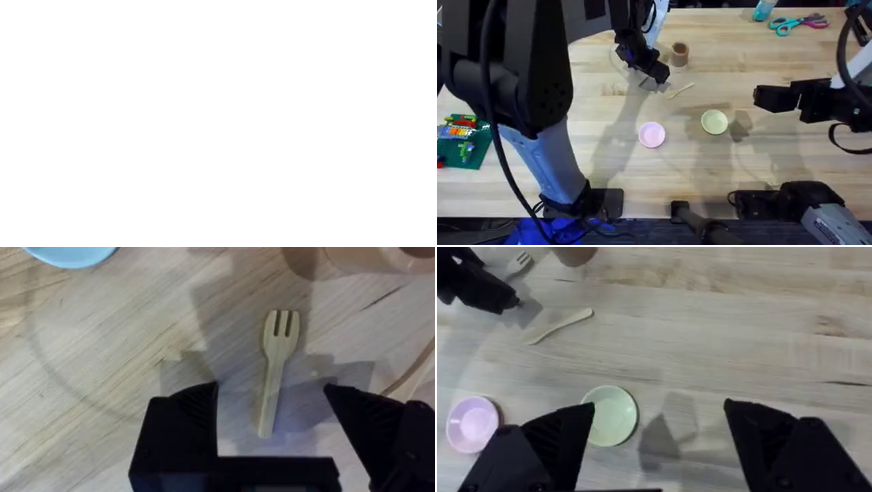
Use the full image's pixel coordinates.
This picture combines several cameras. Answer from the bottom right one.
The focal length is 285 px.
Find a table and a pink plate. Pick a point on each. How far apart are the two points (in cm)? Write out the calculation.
Table: at (661, 434), depth ≈ 36.7 cm
Pink plate: at (474, 420), depth ≈ 40.2 cm
Gap in the image plane ≈ 26.5 cm
Depth gap = 40.2 − 36.7 = 3.5 cm
Total distance = √(gap in the image plane² + depth gap²) = √(26.5² + 3.5²) = 26.7 cm
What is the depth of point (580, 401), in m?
0.389
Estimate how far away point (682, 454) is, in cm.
35.9
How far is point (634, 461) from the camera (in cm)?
36.6
